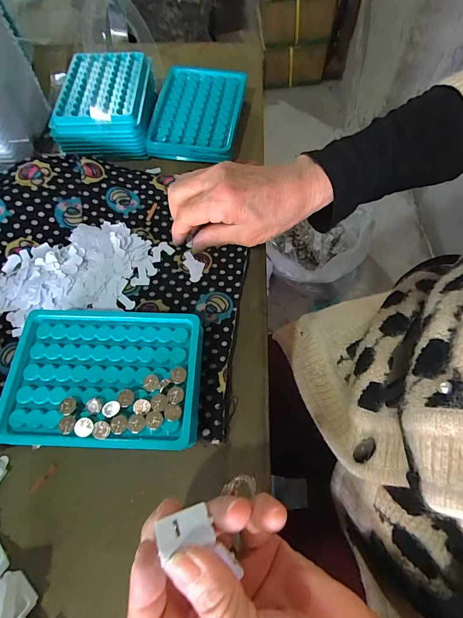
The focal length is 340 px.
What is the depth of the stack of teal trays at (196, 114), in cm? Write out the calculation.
Opposite edges: (152, 114), (240, 114)
Actual size: about 10.2 cm
Apparent size = 240 - 152 = 88 px
Distance = focal length * actual size / apparent size = 340 * 10.2 / 88 = 39.4 cm
